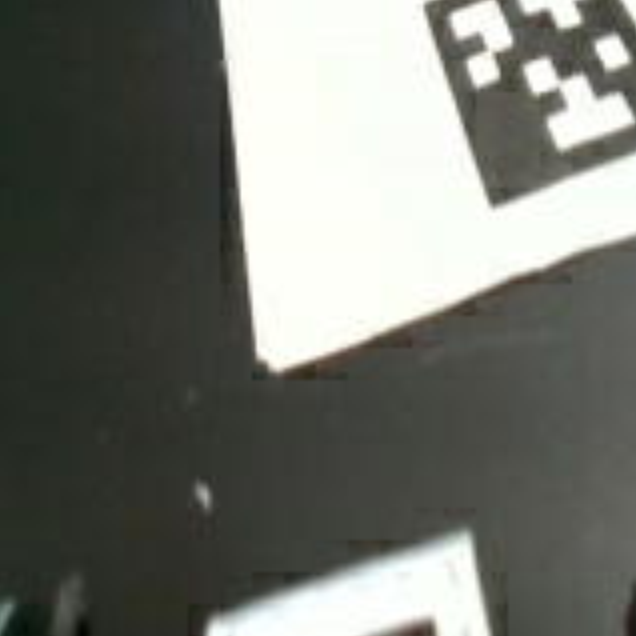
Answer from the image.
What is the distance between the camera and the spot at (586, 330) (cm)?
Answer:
About 11.9 centimeters.
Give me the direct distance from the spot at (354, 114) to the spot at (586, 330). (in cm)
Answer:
Just about 6.0 centimeters.
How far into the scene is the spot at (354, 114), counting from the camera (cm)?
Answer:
That's 15.1 centimeters.
